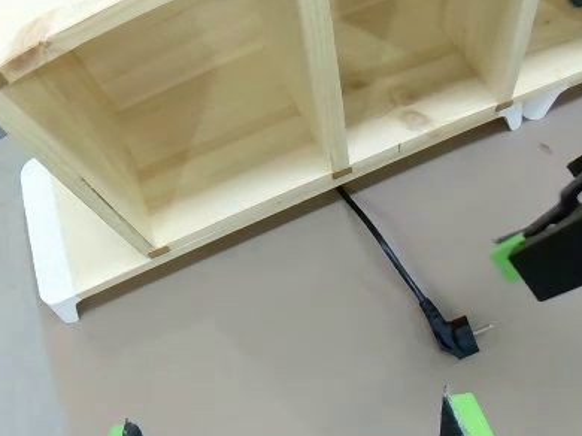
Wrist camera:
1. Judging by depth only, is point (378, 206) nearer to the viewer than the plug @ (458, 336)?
no
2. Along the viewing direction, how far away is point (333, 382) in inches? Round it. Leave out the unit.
20
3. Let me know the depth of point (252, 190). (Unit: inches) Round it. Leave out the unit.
20
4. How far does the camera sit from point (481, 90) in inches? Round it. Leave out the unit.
21
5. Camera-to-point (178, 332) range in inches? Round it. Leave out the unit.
21
